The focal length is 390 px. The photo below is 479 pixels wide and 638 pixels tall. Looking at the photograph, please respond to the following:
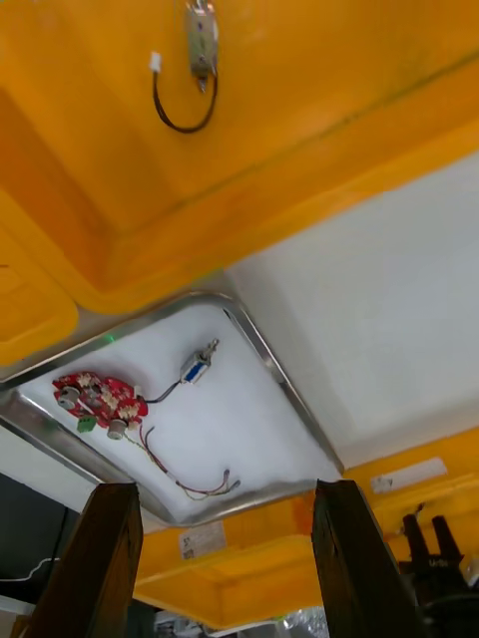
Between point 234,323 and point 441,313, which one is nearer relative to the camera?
point 234,323

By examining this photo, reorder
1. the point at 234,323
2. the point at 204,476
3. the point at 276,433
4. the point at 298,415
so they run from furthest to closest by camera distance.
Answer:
the point at 204,476
the point at 276,433
the point at 298,415
the point at 234,323

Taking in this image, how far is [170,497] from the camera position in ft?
1.728

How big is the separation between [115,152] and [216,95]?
7.1cm

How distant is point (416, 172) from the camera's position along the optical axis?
0.668ft

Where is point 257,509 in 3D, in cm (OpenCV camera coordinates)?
(4.0, 28.7, 55.8)

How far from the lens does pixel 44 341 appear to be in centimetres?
25.6

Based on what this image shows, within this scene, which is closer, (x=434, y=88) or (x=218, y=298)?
(x=434, y=88)

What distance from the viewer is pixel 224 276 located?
31.8 centimetres

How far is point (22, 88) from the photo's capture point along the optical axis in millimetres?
219

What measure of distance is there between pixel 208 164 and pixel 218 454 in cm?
34.4

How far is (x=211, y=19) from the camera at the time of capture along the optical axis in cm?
19.5

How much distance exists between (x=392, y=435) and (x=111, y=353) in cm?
36.7

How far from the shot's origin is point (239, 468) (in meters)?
0.496

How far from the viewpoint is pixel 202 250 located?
223mm

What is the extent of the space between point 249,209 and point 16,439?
1.209 feet

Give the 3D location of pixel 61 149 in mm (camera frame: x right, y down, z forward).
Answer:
(-105, -100, 242)

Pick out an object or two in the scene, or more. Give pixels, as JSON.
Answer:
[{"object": "looped black cable", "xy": [186, 129]}]
